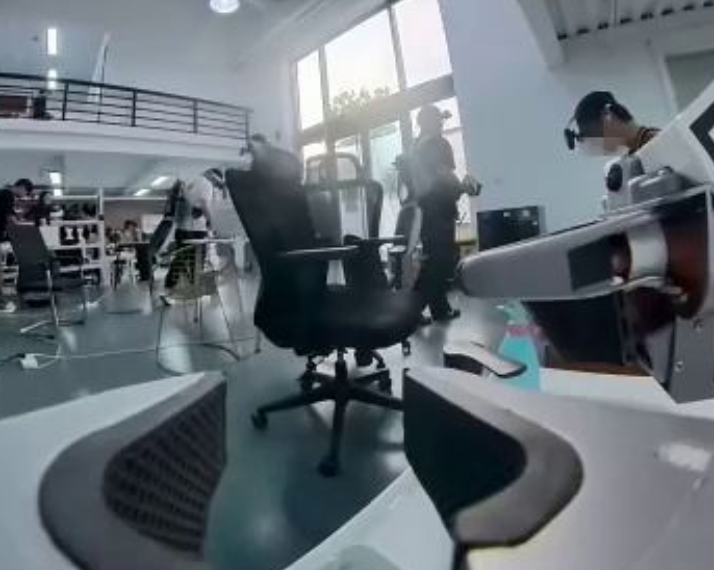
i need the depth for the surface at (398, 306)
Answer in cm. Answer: 118.0 centimeters.
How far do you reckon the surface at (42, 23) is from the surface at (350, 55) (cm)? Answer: 580.4 centimeters.
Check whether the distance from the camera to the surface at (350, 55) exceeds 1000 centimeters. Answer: No.
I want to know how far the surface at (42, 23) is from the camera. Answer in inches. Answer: 100.8 inches.
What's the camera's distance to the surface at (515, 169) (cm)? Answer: 331.0 centimeters.
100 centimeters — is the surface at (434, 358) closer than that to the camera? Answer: No.
